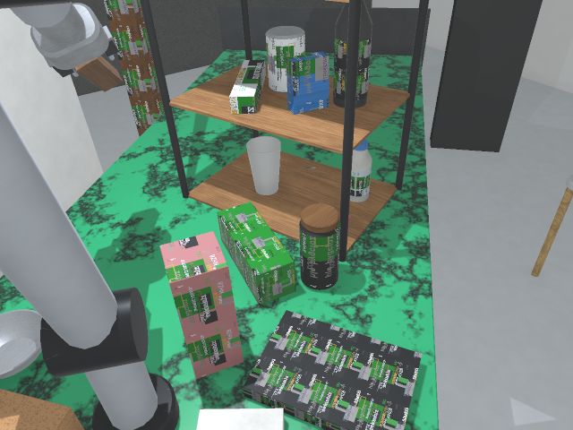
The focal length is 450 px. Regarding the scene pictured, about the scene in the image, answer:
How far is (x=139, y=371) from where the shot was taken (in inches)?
20.60

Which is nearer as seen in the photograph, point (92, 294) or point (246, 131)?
point (92, 294)

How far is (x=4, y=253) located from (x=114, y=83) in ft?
1.540

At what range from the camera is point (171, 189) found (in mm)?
1041

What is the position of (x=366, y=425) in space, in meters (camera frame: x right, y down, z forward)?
(0.100, 0.264, 0.564)

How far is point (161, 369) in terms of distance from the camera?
0.665m

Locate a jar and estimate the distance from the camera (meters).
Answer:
(320, 245), 0.708 meters

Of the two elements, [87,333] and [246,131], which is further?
[246,131]

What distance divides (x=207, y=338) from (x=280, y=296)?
0.614ft

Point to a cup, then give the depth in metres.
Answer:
(265, 163), 0.939 metres

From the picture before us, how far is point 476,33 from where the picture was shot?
2271 millimetres

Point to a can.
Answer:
[277, 53]

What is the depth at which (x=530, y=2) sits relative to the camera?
2140mm

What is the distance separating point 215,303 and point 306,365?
16.7cm

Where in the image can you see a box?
(308, 81)

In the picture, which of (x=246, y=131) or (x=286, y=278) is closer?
(x=286, y=278)

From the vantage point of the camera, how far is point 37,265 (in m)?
0.337

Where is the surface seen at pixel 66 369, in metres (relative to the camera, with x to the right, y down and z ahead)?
(-0.222, 0.156, 0.454)

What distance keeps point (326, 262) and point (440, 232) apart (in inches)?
59.14

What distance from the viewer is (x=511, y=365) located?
152.7cm

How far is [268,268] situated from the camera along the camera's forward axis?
0.722 metres
